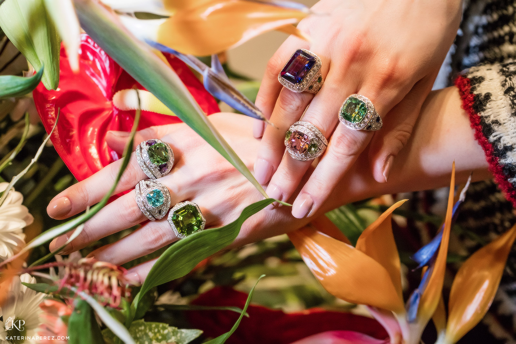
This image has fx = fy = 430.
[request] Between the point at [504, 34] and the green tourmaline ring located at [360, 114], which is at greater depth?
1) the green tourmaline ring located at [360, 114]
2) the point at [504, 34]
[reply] 2
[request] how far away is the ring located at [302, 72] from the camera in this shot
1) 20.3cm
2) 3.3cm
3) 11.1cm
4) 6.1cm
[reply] 1
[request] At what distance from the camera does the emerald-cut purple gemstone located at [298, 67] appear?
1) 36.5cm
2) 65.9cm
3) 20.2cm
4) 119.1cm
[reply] 3
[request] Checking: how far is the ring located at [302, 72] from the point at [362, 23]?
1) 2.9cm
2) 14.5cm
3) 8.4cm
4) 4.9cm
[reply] 4
